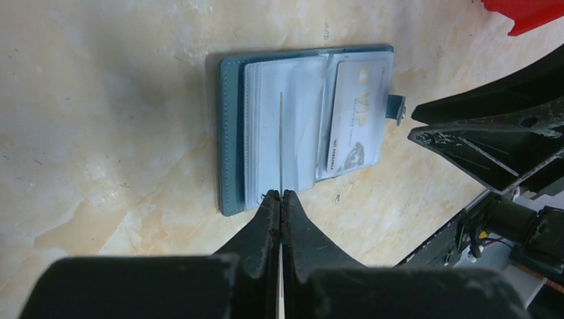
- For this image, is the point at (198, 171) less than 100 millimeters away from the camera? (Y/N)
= N
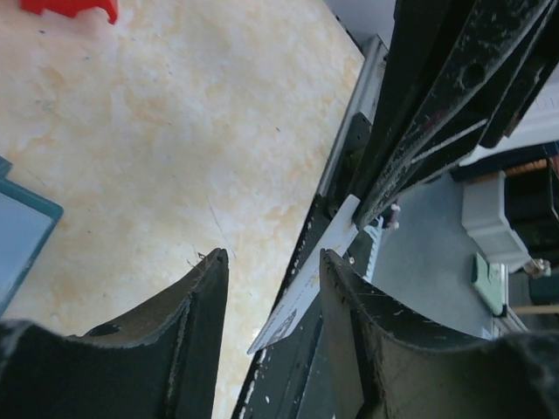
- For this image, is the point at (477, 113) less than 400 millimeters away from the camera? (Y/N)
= Y
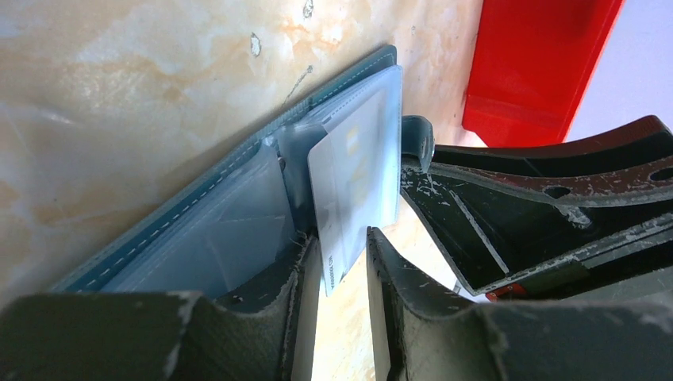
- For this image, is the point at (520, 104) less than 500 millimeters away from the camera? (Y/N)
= Y
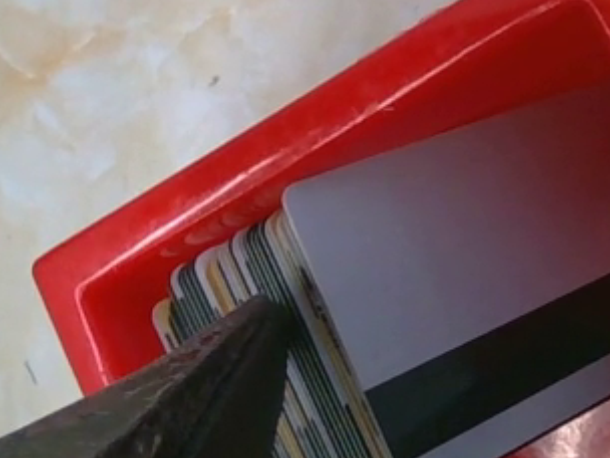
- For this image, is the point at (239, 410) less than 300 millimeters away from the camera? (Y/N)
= Y
